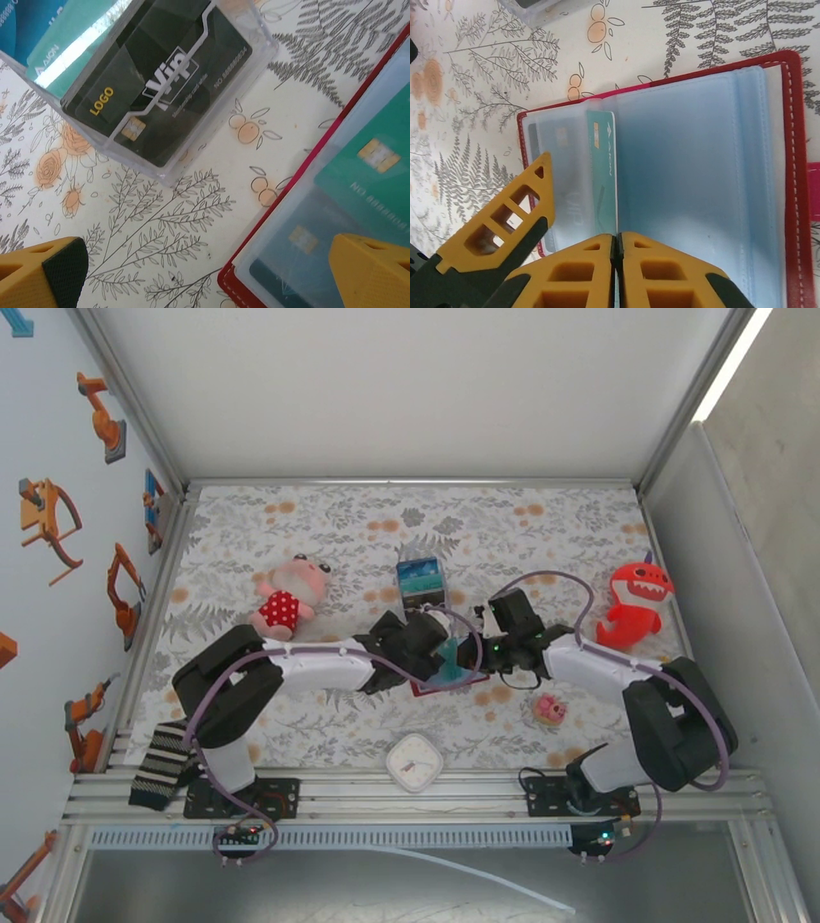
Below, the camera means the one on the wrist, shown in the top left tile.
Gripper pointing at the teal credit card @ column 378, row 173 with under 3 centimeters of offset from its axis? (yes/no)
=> no
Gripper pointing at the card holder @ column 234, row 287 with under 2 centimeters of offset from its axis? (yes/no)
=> no
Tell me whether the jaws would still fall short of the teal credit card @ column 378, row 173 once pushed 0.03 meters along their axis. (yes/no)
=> no
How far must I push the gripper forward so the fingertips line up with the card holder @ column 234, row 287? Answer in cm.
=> 1.6
